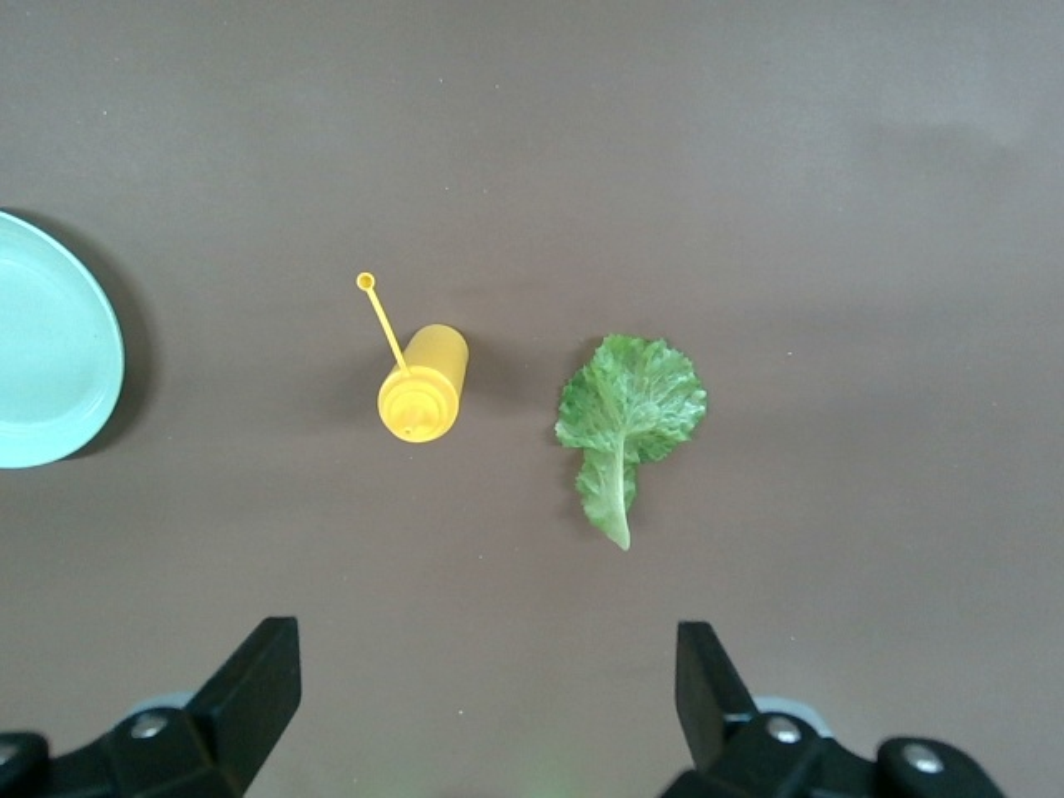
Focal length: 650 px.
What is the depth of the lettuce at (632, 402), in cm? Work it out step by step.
Physical span ≈ 14.1 cm
Edges: (581, 495), (666, 344)
Span in the image = √((666 − 581)² + (495 − 344)²) = 173 px
Distance from the camera = focal length × physical span ÷ span in the image = 650 × 14.1 ÷ 173 = 53.0 cm
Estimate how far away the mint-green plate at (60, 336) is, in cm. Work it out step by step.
Physical span ≈ 16.1 cm
Edges: (62, 246), (62, 456)
Span in the image = 456 − 246 = 210 px
Distance from the camera = focal length × physical span ÷ span in the image = 650 × 16.1 ÷ 210 = 49.8 cm
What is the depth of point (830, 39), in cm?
46.1
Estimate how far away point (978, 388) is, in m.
0.546
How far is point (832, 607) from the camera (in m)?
0.603
